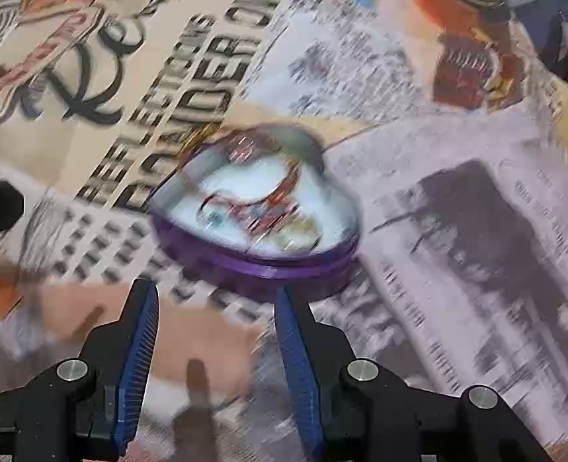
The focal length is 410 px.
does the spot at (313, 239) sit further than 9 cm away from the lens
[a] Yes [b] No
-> a
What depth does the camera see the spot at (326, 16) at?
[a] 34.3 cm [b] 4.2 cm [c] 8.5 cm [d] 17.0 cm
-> a
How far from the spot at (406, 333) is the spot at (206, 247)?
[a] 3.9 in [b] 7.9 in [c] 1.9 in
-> a
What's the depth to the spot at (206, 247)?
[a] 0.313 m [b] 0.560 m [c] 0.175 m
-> c
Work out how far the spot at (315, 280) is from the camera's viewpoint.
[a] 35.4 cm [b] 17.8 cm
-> b
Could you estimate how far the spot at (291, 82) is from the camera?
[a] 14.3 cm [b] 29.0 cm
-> b
